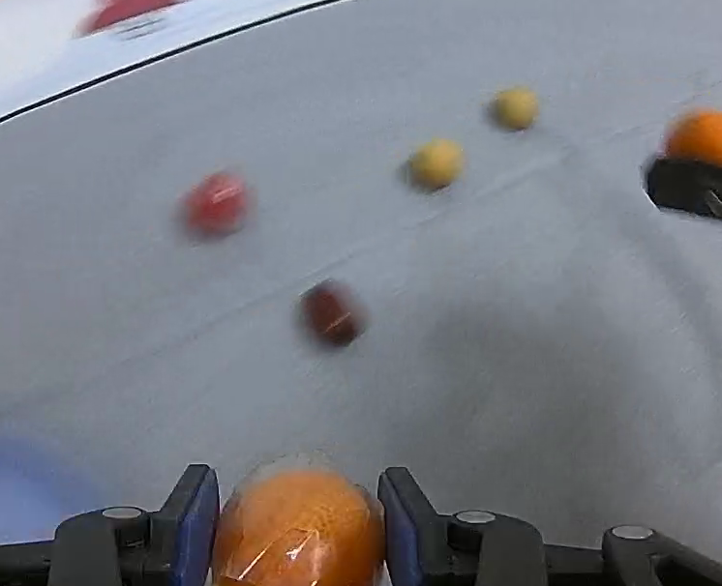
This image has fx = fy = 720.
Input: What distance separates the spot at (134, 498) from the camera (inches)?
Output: 10.7 inches
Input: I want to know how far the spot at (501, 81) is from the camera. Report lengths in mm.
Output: 440 millimetres
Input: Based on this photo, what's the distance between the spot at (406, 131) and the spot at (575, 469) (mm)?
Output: 214 millimetres
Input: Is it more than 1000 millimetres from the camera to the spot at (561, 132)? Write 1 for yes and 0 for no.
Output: 0
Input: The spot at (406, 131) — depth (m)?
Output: 0.408 metres
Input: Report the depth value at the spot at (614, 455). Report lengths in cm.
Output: 29.4 centimetres
